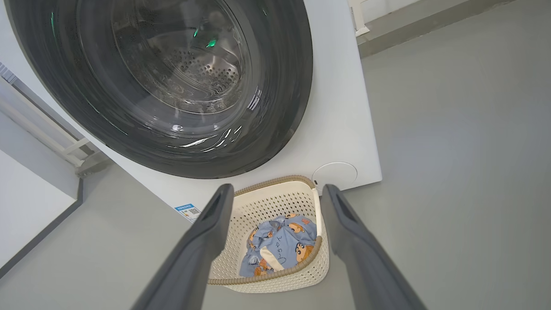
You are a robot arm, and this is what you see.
**Question:** Which is nearer in depth, the point at x=387, y=63 or the point at x=507, y=225?
A) the point at x=507, y=225
B) the point at x=387, y=63
**Answer:** A

**Question:** Guess how far the point at x=472, y=52 is from the lens.
A) 3.612 m
B) 1.652 m
C) 0.755 m
**Answer:** C

**Question:** Where along the depth axis is the point at x=460, y=165, counting from the camera?
A) 0.506 m
B) 0.909 m
C) 0.282 m
**Answer:** A

**Question:** Which lies at the greater depth: the point at x=343, y=119 or the point at x=415, y=136?
A) the point at x=415, y=136
B) the point at x=343, y=119
**Answer:** A

**Question:** The point at x=139, y=124 — depth?
A) 1.535 m
B) 0.445 m
C) 0.239 m
D) 0.826 m
**Answer:** B

**Question:** Next, the distance between the point at x=387, y=63 and the point at x=415, y=136.
A) 0.469 m
B) 0.274 m
C) 0.801 m
**Answer:** A

**Question:** What is the true 3D distance from the point at x=460, y=165 to the point at x=139, y=124?
A) 0.320 m
B) 0.703 m
C) 0.066 m
D) 0.146 m
**Answer:** B

**Question:** How far would I have to move to get from the point at x=343, y=119 to the point at x=507, y=225 in a straight line?
A) 0.681 m
B) 0.347 m
**Answer:** B

